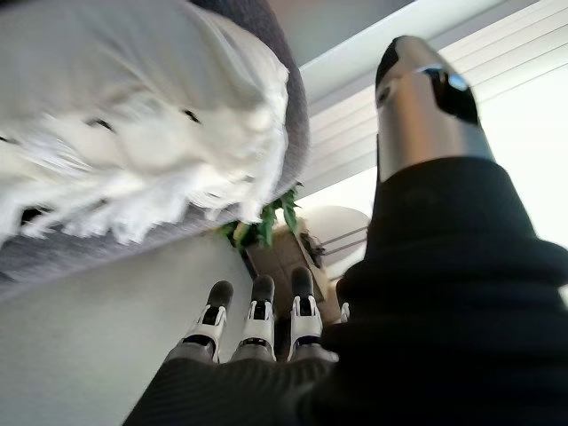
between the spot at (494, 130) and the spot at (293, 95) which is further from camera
spot at (494, 130)
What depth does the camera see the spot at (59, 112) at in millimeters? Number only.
209
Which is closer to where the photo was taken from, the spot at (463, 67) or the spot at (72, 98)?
spot at (72, 98)
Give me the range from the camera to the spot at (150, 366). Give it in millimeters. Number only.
867
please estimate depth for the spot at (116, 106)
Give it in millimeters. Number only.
206
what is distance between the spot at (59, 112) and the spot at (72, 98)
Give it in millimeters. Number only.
16
